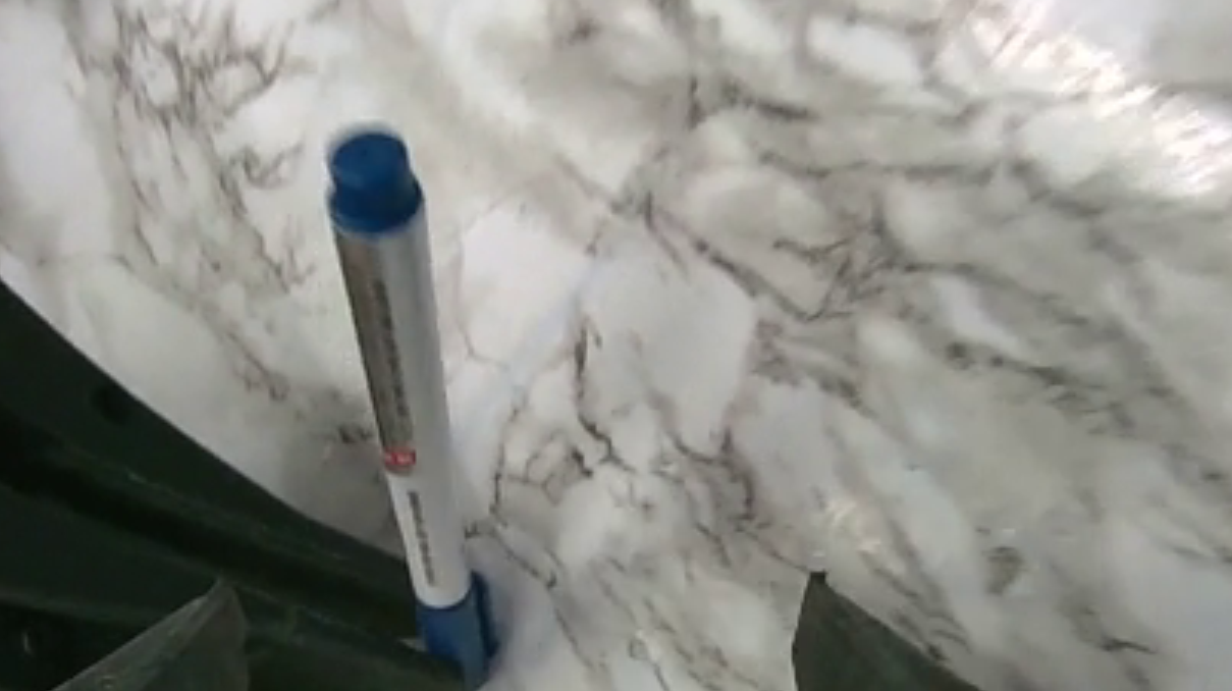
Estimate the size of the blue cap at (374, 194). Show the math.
Actual span ≈ 1.1 cm
Edge pixels: (374, 129), (374, 233)
Span in the image = 233 - 129 = 104 px
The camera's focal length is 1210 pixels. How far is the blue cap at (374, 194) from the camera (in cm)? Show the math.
Depth = focal length × actual span / span in the image = 1210 × 1.1 / 104 = 12.8 cm
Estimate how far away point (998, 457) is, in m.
0.178
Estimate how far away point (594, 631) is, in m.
0.228
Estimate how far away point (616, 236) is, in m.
0.229
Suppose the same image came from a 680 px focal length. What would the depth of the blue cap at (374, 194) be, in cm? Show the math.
Depth = focal length × actual span / span in the image = 680 × 1.1 / 104 = 7.2 cm
